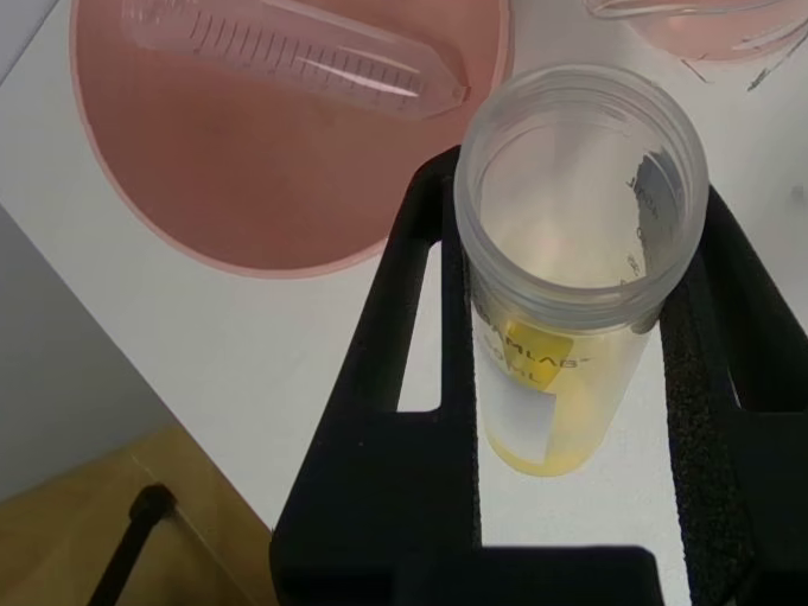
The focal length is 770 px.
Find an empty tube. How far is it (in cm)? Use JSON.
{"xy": [293, 37], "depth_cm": 26.5}
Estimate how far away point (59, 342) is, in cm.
57.7
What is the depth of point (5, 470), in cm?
66.3
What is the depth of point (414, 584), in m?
0.062
